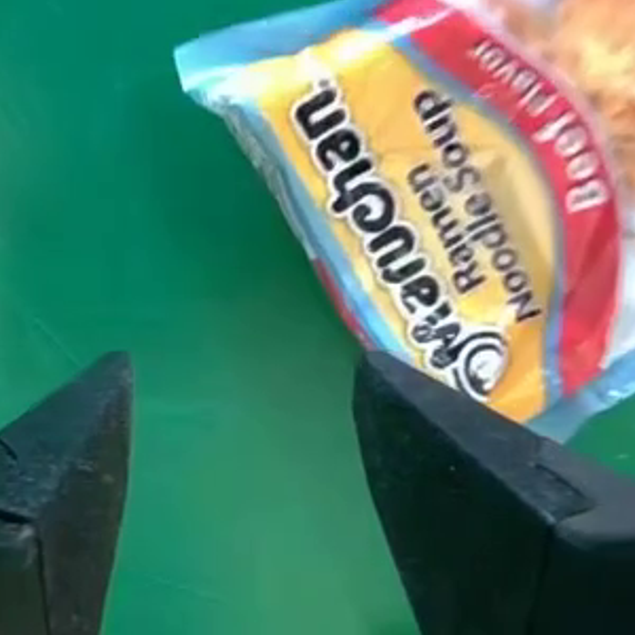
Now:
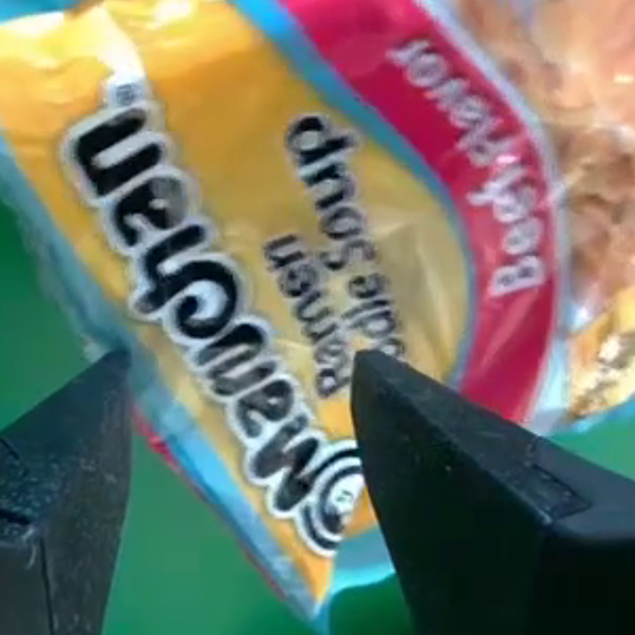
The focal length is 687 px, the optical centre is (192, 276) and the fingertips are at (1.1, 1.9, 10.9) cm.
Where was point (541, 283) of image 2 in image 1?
[605, 201]
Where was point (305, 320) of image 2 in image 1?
[440, 228]
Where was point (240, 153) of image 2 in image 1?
[388, 115]
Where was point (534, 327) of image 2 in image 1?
[607, 238]
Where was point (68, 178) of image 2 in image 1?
[294, 129]
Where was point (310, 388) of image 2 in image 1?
[450, 283]
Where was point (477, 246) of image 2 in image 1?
[549, 172]
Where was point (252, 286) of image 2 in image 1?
[402, 201]
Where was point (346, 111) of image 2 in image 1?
[446, 86]
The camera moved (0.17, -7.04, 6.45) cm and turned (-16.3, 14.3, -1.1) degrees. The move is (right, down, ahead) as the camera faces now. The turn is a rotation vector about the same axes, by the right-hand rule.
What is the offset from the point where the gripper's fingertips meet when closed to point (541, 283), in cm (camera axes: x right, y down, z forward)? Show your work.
Same point in image 1: (605, 201)
Lens distortion: small
Corrected for the turn = (605, 201) rotated by (16.3, -14.3, 1.1) degrees = (420, 17)
Parallax in y = 17 - 283 = -266 px
Pixels from centre = 17 - 276 = -259 px
Depth = (focal length * move down - pixels from centre * move ahead) / parallax = (687 * (-7.04) - (-259) * 6.45) / (-266) = (-4836.48 - (-1670.55)) / (-266) = -3165.93 / (-266) = 11.9 cm
Right of the camera = (x - centre x) * depth / focal length = (541 - 192) * 11.9 / 687 = 6.0 cm
Down from the camera = (y - centre y) * depth / focal length = (283 - 276) * 11.9 / 687 = 0.1 cm
Offset = (right, down, depth) - fingertips = (6.0, 0.1, 11.9) - (1.1, 1.9, 10.9) = (4.9, -1.8, 1.0) cm
Between the fingers? no
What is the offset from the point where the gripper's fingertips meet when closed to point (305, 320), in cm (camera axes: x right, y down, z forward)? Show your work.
Same point in image 1: (440, 228)
Lens distortion: small
Corrected for the turn = (440, 228) rotated by (16.3, -14.3, 1.1) degrees = (269, 33)
Parallax in y = 33 - 320 = -287 px
Pixels from centre = 33 - 276 = -243 px
Depth = (focal length * move down - pixels from centre * move ahead) / parallax = (687 * (-7.04) - (-243) * 6.45) / (-287) = (-4836.48 - (-1567.35)) / (-287) = -3269.13 / (-287) = 11.4 cm
Right of the camera = (x - centre x) * depth / focal length = (305 - 192) * 11.4 / 687 = 1.9 cm
Down from the camera = (y - centre y) * depth / focal length = (320 - 276) * 11.4 / 687 = 0.7 cm
Offset = (right, down, depth) - fingertips = (1.9, 0.7, 11.4) - (1.1, 1.9, 10.9) = (0.8, -1.2, 0.5) cm
Between the fingers? maybe
